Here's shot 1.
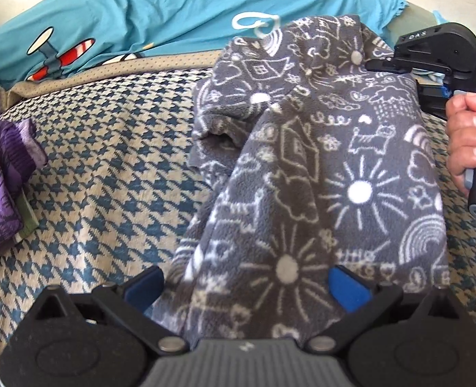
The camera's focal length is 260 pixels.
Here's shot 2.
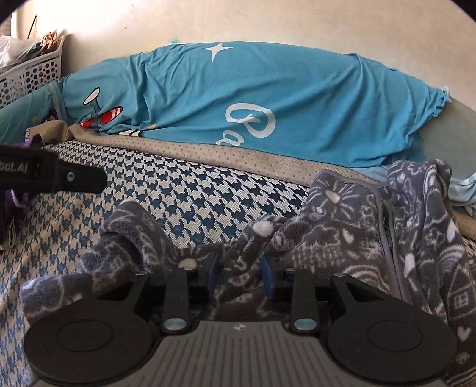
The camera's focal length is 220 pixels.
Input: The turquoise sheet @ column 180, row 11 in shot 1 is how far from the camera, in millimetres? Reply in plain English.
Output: Relative to the camera, the turquoise sheet @ column 180, row 11 in shot 1 sits at a depth of 320 mm.
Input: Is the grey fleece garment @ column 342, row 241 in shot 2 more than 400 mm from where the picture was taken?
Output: Nope.
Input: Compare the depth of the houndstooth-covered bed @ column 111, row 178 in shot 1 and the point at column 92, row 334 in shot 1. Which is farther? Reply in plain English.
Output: Checking the houndstooth-covered bed @ column 111, row 178 in shot 1 against the point at column 92, row 334 in shot 1, the farther from the camera turns out to be the houndstooth-covered bed @ column 111, row 178 in shot 1.
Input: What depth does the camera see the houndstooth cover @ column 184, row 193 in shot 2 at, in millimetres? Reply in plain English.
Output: The houndstooth cover @ column 184, row 193 in shot 2 sits 262 mm from the camera.
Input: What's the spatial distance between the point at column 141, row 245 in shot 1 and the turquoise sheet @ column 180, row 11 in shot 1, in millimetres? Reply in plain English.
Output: The real-world distance between the point at column 141, row 245 in shot 1 and the turquoise sheet @ column 180, row 11 in shot 1 is approximately 356 mm.
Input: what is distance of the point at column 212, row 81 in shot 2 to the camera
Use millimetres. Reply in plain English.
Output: The camera depth at the point at column 212, row 81 in shot 2 is 294 mm.
